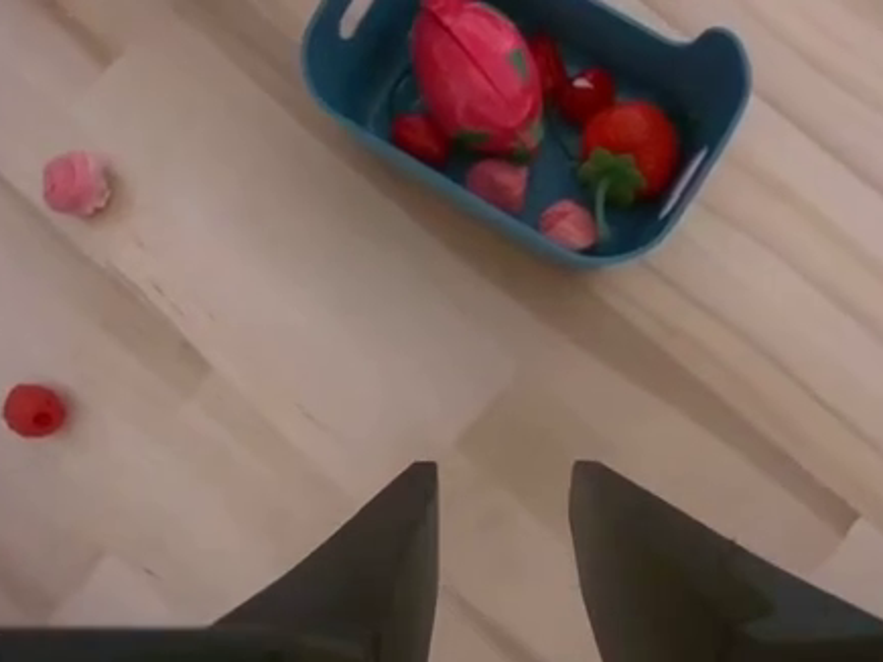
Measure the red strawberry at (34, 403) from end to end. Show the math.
Real span ≈ 2.3 cm
Endpoints: (34, 384), (34, 437)
Apparent span = 437 − 384 = 53 px
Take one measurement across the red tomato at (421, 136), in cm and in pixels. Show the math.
Real span ≈ 2.7 cm
Endpoints: (393, 120), (448, 152)
Apparent span = √((448 − 393)² + (152 − 120)²) = 64 px
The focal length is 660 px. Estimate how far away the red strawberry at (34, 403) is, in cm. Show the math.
Depth = focal length × real span / apparent span = 660 × 2.3 / 53 = 28.6 cm
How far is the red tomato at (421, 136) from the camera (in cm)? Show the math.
Depth = focal length × real span / apparent span = 660 × 2.7 / 64 = 27.8 cm
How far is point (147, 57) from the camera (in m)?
0.315
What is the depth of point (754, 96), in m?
0.298
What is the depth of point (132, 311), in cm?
30.5
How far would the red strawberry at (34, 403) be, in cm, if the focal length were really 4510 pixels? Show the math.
Depth = focal length × real span / apparent span = 4510 × 2.3 / 53 = 195.7 cm
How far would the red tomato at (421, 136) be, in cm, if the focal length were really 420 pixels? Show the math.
Depth = focal length × real span / apparent span = 420 × 2.7 / 64 = 17.7 cm
